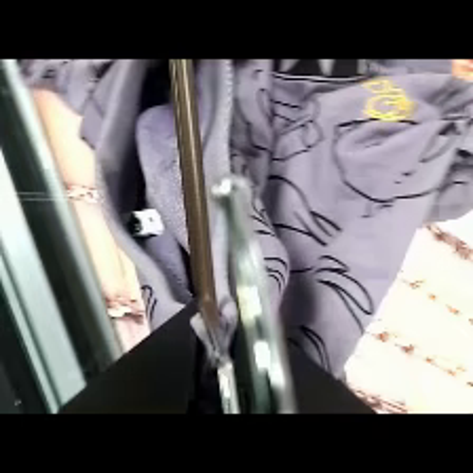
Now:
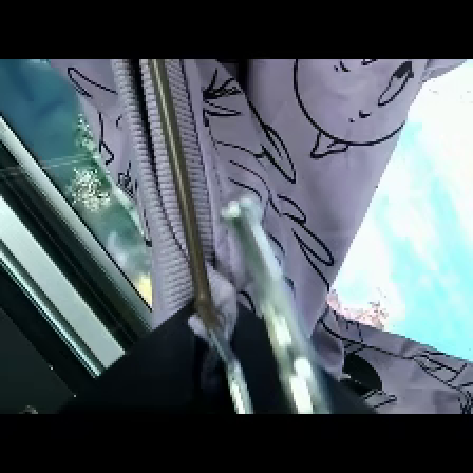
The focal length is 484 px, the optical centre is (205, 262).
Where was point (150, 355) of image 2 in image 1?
on the gripper
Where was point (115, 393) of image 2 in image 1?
on the gripper
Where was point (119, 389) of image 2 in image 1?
on the gripper
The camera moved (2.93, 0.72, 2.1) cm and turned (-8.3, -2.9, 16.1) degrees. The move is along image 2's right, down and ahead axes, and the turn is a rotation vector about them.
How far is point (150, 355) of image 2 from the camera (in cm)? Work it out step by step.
Same point in image 1: it moves with the camera, so can't triangulate
Depth ~ 11.4 cm
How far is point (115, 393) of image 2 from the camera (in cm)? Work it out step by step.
Same point in image 1: it moves with the camera, so can't triangulate
Depth ~ 9.9 cm
